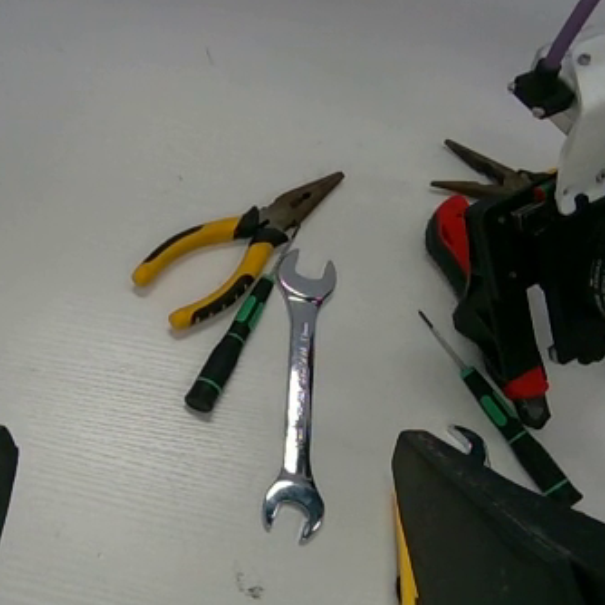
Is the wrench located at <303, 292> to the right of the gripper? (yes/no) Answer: yes
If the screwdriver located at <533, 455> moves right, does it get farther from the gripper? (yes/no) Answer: yes
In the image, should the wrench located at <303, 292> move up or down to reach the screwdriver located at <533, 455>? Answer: down
